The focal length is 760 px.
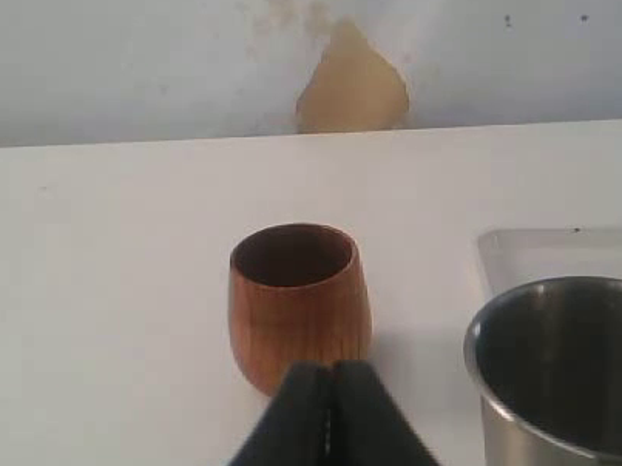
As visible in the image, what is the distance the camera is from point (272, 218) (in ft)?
1.90

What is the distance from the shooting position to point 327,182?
2.054ft

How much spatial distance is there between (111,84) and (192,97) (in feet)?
0.24

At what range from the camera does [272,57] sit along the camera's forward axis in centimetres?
68.9

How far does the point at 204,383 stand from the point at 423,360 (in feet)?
0.41

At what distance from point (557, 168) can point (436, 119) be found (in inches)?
5.69

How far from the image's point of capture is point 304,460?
8.7 cm

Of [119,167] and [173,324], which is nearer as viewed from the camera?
[173,324]

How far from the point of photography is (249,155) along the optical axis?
0.68m

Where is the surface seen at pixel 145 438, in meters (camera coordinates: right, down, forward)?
(-0.085, 0.105, 0.396)

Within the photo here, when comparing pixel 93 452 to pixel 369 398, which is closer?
pixel 369 398

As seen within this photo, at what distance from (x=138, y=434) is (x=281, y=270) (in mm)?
112

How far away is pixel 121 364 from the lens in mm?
444

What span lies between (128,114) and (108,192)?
0.13 m

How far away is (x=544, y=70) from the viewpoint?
0.70 m

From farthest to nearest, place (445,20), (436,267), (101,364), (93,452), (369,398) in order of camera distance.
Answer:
(445,20) > (436,267) > (101,364) > (93,452) > (369,398)

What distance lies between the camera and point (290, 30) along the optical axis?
67.2 centimetres

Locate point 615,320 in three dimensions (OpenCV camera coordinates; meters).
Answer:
(0.122, 0.035, 0.308)

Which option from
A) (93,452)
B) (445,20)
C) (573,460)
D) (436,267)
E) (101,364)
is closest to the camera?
(573,460)

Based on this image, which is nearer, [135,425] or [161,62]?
[135,425]

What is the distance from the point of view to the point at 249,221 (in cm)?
57.6

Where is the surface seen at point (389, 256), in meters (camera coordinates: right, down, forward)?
(0.054, 0.016, 0.525)

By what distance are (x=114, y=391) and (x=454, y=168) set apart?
0.34 meters
